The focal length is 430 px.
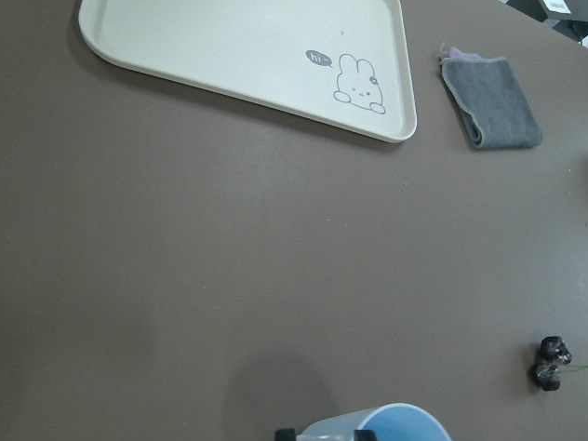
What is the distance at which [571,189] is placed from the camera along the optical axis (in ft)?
1.762

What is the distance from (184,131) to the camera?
0.325 meters

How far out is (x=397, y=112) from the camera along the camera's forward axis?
0.437 m

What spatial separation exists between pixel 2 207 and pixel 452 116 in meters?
0.428

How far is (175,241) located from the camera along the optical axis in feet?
0.958

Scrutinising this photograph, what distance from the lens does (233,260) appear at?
0.305 meters

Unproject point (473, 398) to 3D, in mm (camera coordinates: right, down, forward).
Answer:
(147, 147, 354)

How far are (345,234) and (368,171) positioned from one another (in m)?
0.072

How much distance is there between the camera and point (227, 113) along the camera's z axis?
0.348 m

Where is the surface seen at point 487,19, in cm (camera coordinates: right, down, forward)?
(26.8, -27.9, 59.8)

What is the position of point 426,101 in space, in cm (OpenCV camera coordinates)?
(14.3, -12.8, 46.9)

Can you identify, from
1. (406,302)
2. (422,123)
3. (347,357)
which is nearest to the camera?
(347,357)

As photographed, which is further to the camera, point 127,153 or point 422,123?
point 422,123

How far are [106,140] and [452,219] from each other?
1.028 ft

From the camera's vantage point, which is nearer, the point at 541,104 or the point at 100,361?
the point at 100,361

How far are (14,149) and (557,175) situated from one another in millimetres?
566

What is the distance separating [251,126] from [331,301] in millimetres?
154

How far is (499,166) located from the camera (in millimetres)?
486

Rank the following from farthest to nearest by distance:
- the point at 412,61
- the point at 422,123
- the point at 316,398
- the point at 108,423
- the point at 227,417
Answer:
1. the point at 412,61
2. the point at 422,123
3. the point at 316,398
4. the point at 227,417
5. the point at 108,423

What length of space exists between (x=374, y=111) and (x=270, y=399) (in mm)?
281

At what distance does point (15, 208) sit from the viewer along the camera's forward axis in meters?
0.256

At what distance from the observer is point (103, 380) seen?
245 millimetres
